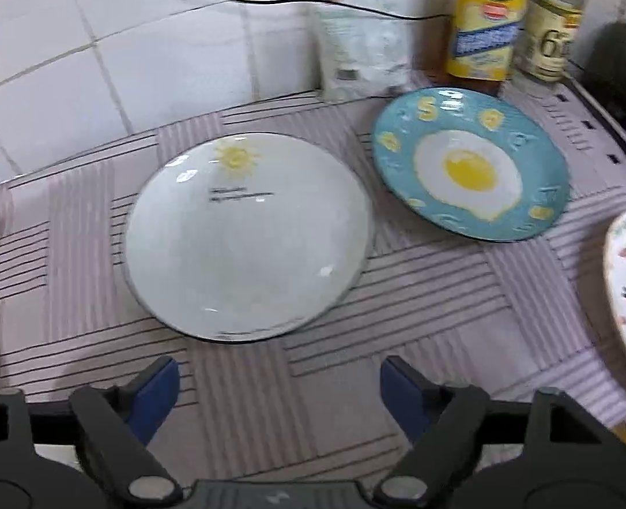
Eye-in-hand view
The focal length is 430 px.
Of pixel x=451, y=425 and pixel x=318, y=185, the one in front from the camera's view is pixel x=451, y=425.
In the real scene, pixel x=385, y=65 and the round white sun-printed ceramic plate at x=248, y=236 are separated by 22.3 cm, point to point.
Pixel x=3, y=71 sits 30.6 cm from the camera.
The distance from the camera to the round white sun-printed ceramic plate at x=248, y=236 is 34.8 cm.
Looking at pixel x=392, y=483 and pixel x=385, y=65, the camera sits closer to pixel x=392, y=483.
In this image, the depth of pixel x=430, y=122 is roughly 41.7 cm.
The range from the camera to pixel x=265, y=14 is 37.4 cm.
